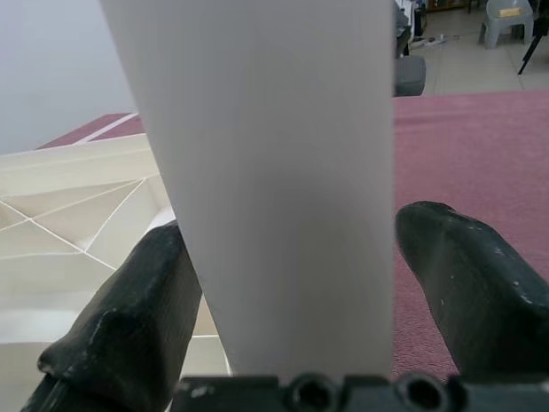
The camera depth at the leg at (x=278, y=170) is 6 centimetres.
Pixel (x=467, y=359) sits 7 centimetres from the camera.
Looking at pixel (x=416, y=263) and pixel (x=275, y=249), what sits nearer the lens is pixel (x=275, y=249).
The vector from pixel (x=458, y=297) to the leg at (x=278, y=170) has a length of 4 centimetres.
Pixel (x=235, y=282) sits 7 centimetres from the camera.
The estimated depth of pixel (x=458, y=297) from the camera is 7 centimetres.
The range from the camera to pixel (x=384, y=225) is 7 centimetres.
